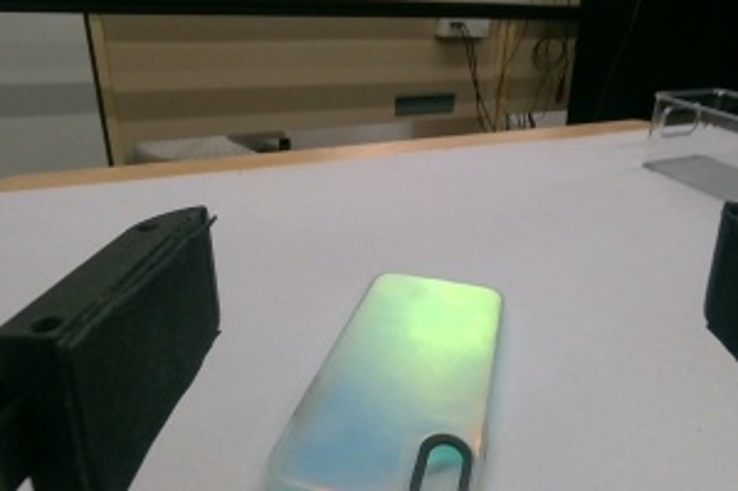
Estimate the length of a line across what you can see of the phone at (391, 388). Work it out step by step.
True span ≈ 7.7 cm
Opposite edges: (314, 379), (490, 401)
Span in pixels = √((490 − 314)² + (401 − 379)²) = 177 px
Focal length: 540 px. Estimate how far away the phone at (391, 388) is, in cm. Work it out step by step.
Distance = focal length × true span / span in pixels = 540 × 7.7 / 177 = 23.5 cm
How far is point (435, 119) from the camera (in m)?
1.765
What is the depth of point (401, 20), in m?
1.575
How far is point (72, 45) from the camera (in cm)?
124.0
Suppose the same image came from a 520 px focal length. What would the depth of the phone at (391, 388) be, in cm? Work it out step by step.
Distance = focal length × true span / span in pixels = 520 × 7.7 / 177 = 22.6 cm
